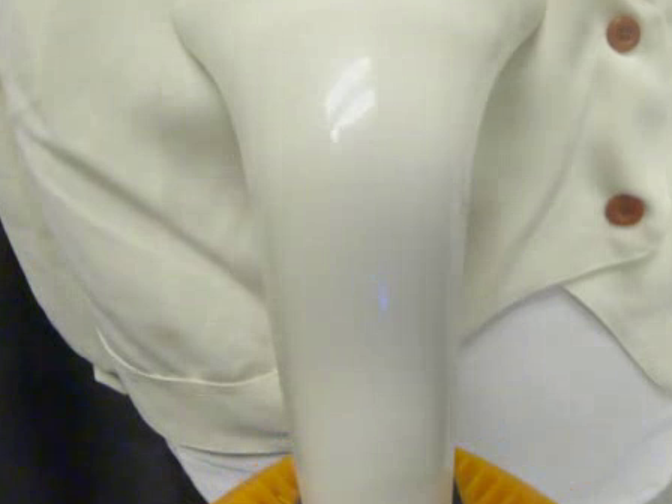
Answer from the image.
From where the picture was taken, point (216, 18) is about 11 centimeters away.
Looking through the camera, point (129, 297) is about 18 centimeters away.
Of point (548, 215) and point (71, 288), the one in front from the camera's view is point (548, 215).
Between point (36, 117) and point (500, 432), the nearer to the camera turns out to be point (36, 117).
